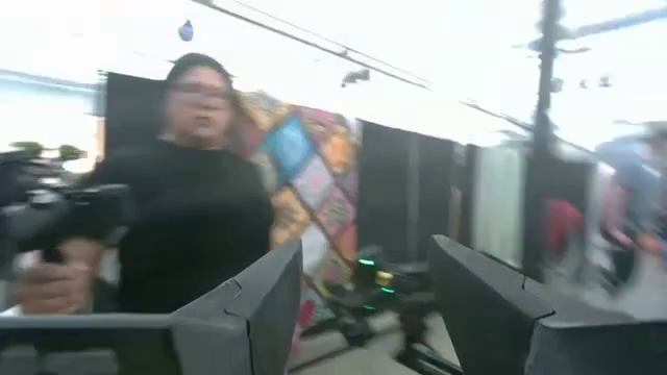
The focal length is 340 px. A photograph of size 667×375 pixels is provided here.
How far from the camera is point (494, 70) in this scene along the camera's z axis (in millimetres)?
2914

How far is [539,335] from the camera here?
58mm

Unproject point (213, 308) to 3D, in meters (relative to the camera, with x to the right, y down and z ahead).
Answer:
(-0.022, 0.021, 0.060)

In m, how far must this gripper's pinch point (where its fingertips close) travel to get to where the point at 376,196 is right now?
2.326

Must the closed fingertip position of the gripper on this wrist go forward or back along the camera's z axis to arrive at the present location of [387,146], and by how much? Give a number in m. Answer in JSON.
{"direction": "forward", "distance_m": 2.360}

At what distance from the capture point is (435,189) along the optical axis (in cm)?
271.4

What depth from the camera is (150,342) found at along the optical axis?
3.5cm

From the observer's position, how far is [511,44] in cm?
293.0

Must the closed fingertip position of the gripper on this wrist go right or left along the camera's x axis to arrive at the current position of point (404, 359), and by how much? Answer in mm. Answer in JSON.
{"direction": "right", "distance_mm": 143}

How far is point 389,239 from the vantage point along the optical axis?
2488 millimetres

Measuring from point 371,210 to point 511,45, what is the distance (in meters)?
1.976

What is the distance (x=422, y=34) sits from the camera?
2.692 meters

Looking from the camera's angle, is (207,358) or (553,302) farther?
(553,302)

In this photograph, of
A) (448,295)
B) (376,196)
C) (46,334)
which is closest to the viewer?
(46,334)

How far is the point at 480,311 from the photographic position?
0.075 meters

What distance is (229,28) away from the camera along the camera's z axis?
2092 millimetres

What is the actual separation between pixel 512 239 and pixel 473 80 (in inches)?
54.41

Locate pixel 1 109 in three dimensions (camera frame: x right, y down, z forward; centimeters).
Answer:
(-149.0, -35.4, 149.9)

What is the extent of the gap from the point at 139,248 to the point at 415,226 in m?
2.198

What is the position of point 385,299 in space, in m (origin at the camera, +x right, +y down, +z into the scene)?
(0.104, 0.228, 0.697)

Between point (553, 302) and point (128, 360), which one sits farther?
point (553, 302)

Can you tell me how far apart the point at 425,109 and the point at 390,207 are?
90.5cm

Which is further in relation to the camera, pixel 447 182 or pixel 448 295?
pixel 447 182

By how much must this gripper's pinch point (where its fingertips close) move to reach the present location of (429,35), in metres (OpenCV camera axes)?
(0.757, -1.254, 2.603)

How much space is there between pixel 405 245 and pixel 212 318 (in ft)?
8.559

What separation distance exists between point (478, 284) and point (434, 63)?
297.8 cm

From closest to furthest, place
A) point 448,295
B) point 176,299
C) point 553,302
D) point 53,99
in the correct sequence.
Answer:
point 553,302 → point 448,295 → point 176,299 → point 53,99
